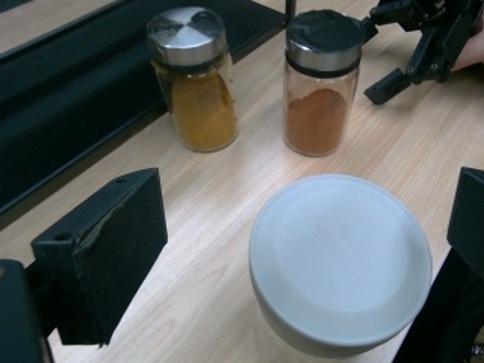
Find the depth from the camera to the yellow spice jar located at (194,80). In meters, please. 0.209 m
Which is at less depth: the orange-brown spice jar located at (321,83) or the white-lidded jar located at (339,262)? the white-lidded jar
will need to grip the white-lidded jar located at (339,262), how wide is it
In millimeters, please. 49 mm
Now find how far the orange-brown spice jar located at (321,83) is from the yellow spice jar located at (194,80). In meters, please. 0.081 m
